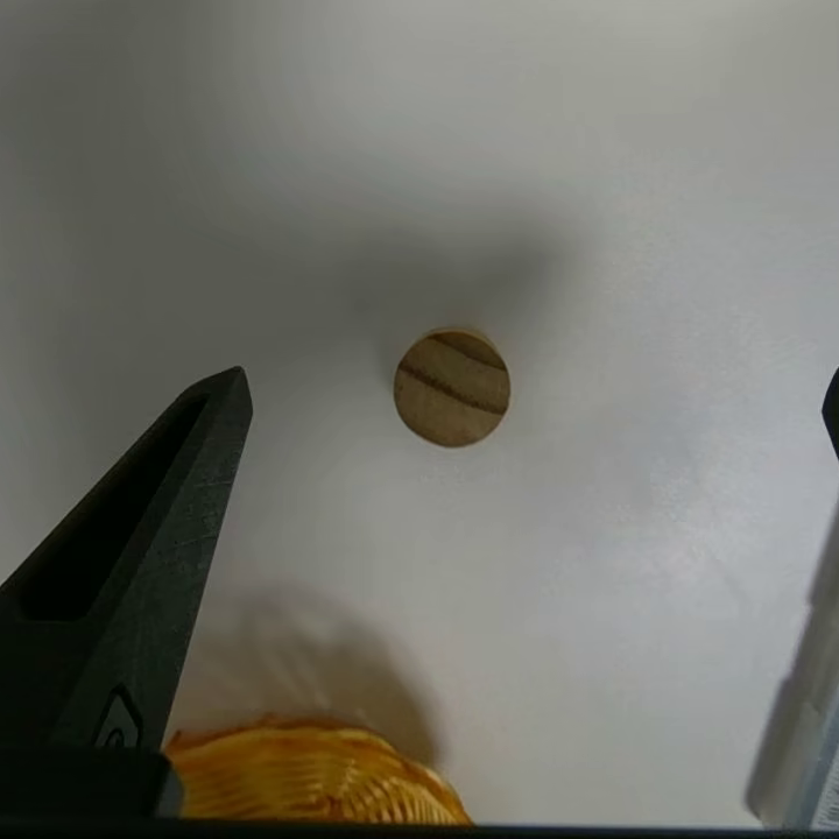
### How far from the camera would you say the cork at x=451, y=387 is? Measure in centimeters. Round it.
21 cm

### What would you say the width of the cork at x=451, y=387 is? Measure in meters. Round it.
0.03 m

